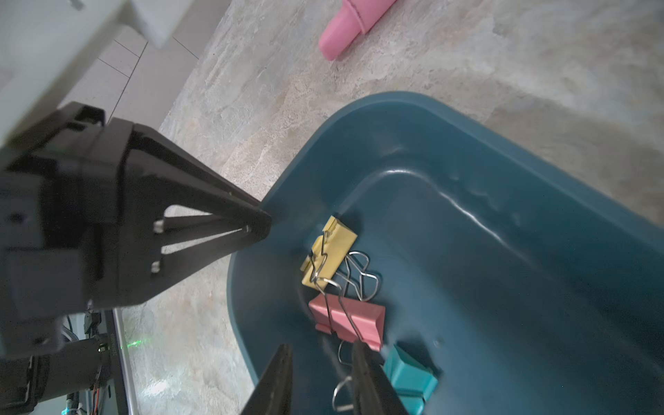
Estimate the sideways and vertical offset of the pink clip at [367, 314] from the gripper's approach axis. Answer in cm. right 2.9 centimeters, then down 3.0 centimeters
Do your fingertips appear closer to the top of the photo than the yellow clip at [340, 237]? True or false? false
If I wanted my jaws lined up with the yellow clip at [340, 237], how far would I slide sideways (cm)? right 1.2 centimeters
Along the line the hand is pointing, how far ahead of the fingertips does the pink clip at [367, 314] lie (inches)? 1.8 inches
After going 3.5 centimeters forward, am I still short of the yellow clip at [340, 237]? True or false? true
